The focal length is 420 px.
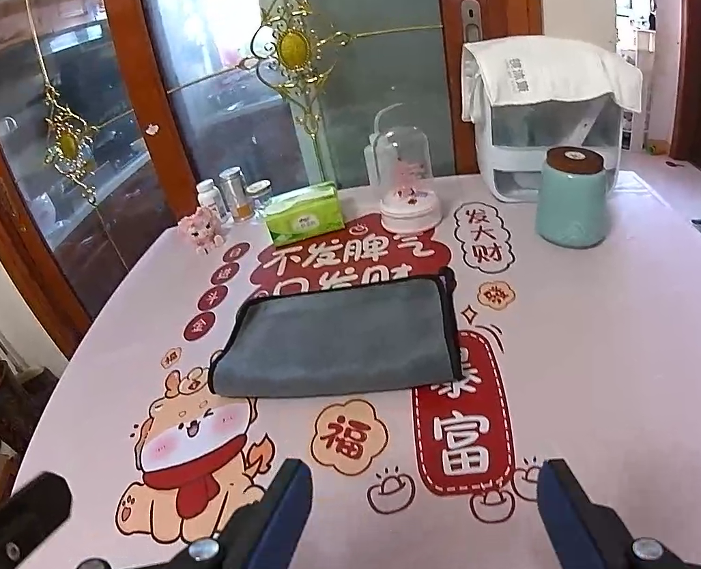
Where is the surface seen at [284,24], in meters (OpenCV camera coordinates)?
(-0.155, -0.533, 0.727)

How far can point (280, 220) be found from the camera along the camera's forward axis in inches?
28.49

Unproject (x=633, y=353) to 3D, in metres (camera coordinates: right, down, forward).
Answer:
(0.321, 0.070, 0.393)

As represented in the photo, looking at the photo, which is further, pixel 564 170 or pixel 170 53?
pixel 170 53

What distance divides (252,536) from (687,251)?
0.717 metres

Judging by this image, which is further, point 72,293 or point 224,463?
point 72,293

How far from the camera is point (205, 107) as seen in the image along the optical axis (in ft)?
2.786

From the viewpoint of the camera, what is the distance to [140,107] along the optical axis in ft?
2.693

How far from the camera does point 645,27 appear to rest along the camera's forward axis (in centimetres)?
212.9

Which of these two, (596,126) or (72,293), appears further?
(72,293)

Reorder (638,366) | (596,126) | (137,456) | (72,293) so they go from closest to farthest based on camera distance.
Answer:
(638,366) → (137,456) → (596,126) → (72,293)

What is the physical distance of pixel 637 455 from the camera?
30.0 centimetres

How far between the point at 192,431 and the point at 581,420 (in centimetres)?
43.8

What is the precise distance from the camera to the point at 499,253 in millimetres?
596

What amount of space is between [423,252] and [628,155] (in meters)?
3.001

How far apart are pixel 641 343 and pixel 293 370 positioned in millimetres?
415

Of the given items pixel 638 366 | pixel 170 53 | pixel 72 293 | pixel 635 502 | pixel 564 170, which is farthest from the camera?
pixel 72 293

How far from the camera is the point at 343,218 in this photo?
2.587ft

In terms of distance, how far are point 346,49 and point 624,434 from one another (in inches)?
32.07

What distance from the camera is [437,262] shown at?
60.9cm

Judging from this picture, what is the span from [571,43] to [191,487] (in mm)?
839

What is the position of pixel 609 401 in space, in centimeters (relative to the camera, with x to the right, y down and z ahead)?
(26.4, 11.4, 35.5)

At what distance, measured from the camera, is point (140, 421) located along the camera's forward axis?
49.3 centimetres
